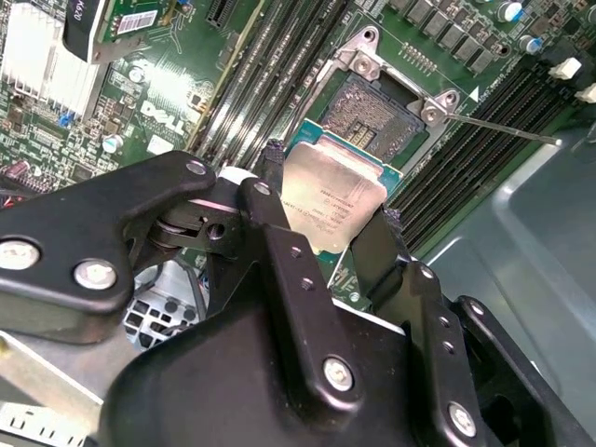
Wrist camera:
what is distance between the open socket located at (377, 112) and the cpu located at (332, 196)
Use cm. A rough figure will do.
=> 8cm
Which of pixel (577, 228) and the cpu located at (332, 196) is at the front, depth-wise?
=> the cpu located at (332, 196)
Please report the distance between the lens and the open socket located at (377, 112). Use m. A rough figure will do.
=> 0.20m
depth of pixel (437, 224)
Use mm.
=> 239mm
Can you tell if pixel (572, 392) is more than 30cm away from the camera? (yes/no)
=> no
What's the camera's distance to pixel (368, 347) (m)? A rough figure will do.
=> 0.08m
